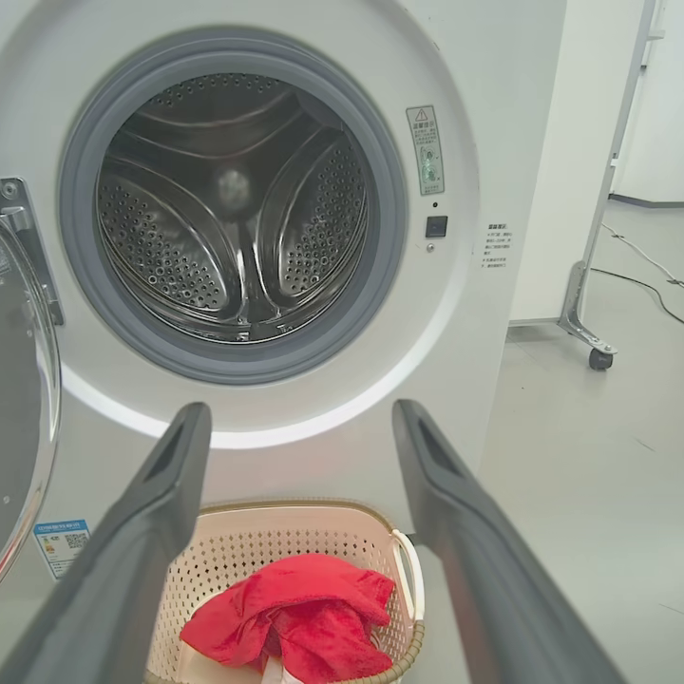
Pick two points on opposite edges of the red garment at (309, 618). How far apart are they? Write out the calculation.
True span ≈ 19.1 cm
Opposite edges: (193, 616), (389, 620)
Span in pixels = √((389 - 193)² + (620 - 616)²) = 196 px
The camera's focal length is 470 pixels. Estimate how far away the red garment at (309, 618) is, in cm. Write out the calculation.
Distance from the camera = focal length · true span / span in pixels = 470 · 19.1 / 196 = 45.8 cm
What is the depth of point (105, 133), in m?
0.387
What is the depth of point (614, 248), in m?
2.026
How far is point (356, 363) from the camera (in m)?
0.518
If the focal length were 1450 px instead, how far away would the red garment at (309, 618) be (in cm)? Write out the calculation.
Distance from the camera = focal length · true span / span in pixels = 1450 · 19.1 / 196 = 141.3 cm
